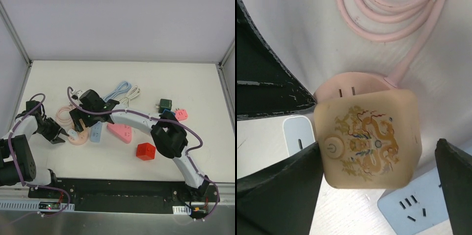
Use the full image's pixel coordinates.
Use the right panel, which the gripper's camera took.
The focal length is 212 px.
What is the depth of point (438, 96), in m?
0.183
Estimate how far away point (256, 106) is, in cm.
14.5
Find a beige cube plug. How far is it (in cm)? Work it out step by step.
Pixel: (368, 139)
Edge pixels: (364, 94), (373, 188)
Span in the image = sqrt((373 - 364)^2 + (188 - 94)^2) = 94 px
Actual span: about 5.4 cm
Distance from the camera = focal length * actual span / span in the image = 212 * 5.4 / 94 = 12.2 cm
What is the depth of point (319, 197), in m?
0.243
